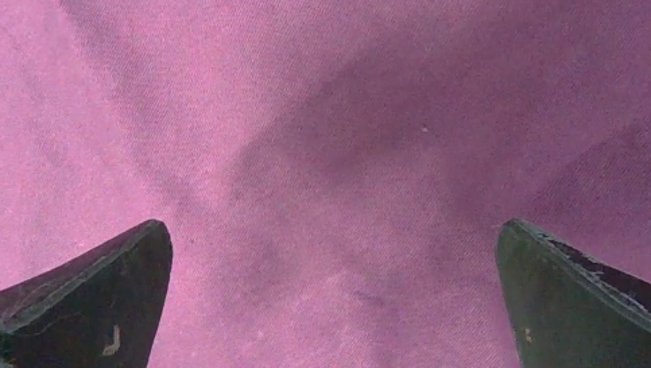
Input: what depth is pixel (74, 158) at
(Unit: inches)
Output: 7.6 inches from the camera.
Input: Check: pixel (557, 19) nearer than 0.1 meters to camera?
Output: no
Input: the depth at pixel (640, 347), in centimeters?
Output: It's roughly 8.0 centimeters from the lens.
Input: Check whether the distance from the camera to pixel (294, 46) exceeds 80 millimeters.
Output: yes
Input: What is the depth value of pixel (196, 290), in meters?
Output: Roughly 0.195 meters from the viewpoint.
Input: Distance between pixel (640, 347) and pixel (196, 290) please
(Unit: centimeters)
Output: Straight line: 14.5 centimeters.
